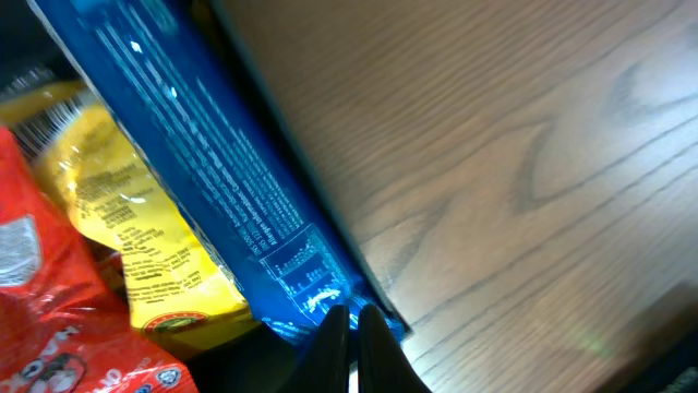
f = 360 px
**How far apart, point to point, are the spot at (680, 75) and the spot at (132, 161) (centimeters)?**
33.7

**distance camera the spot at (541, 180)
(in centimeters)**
23.0

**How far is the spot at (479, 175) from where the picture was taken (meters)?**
0.220

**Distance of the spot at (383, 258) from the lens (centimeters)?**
21.3

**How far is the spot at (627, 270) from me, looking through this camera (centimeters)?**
25.3

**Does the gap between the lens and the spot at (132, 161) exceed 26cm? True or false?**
False

